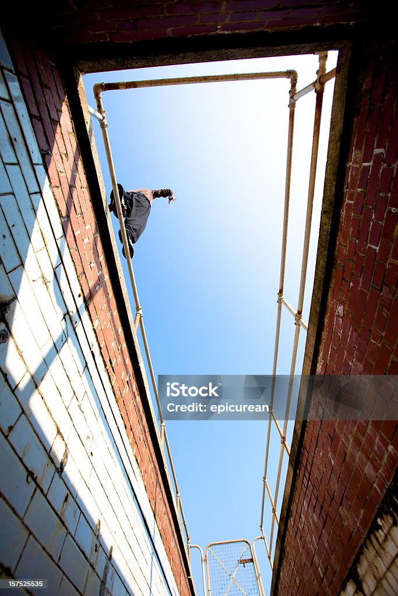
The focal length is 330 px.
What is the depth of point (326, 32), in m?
1.198
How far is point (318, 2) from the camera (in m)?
1.096
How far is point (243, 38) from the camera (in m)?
1.211
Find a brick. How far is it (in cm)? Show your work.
Pixel: (31, 452)
Edge pixels: (17, 422), (48, 486)
Size in pixels = √((48 - 17)² + (486 - 422)²) = 71 px
Real size ≈ 19.9 cm
Depth = focal length × real size / size in pixels = 330 × 19.9 / 71 = 92.5 cm
